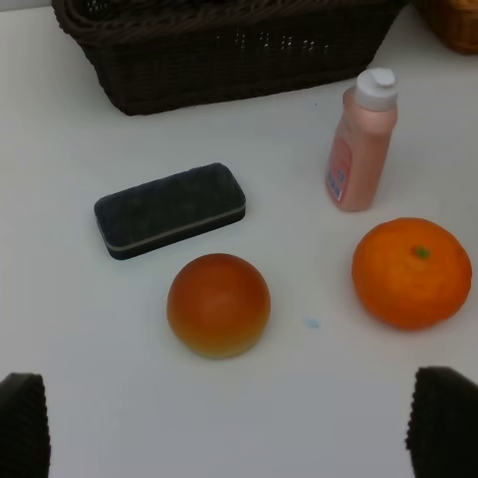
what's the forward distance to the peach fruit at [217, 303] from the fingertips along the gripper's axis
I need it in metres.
0.196 m
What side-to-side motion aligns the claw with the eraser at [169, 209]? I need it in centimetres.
left by 3.2 cm
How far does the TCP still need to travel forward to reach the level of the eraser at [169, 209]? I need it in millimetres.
293 mm
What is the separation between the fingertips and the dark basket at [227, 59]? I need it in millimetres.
389 mm
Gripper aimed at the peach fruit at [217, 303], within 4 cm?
nope
